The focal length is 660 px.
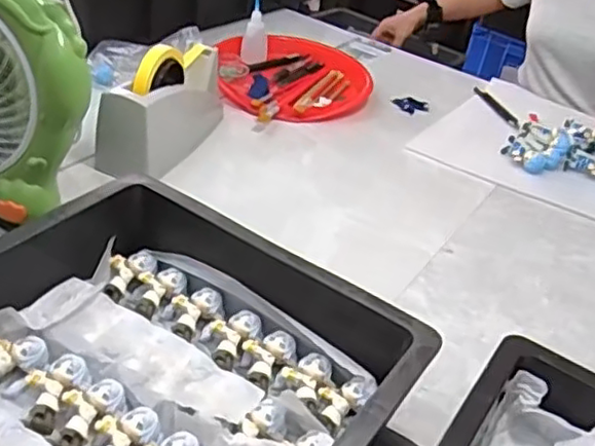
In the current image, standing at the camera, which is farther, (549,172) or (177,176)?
(549,172)

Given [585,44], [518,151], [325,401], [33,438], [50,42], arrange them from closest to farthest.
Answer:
[33,438]
[325,401]
[50,42]
[518,151]
[585,44]

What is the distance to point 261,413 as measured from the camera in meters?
0.468

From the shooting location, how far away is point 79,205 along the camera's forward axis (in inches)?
21.06

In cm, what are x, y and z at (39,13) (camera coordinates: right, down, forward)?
(-21.2, -17.2, 53.7)

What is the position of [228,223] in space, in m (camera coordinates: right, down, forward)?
(-0.057, 0.000, 0.551)

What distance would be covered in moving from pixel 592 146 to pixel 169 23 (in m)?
0.656

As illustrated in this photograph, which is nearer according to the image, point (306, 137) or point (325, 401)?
point (325, 401)

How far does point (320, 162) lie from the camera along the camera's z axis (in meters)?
0.833

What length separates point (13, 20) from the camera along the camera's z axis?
0.535 meters

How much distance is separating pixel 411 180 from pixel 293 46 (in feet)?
1.151

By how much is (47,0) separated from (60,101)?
84 mm

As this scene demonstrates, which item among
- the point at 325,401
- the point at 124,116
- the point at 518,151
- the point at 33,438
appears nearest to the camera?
the point at 33,438

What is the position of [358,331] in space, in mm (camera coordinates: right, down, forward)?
(51, 91, 557)

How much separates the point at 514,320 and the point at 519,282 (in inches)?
2.38

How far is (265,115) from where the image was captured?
0.875 metres

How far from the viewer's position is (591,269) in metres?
0.726

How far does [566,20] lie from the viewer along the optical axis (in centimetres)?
120.4

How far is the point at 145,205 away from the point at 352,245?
0.233 meters

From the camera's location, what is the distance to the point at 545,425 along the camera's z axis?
484 mm

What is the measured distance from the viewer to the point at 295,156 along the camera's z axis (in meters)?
0.832

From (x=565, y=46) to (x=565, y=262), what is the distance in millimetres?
636

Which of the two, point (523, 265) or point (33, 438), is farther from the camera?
point (523, 265)
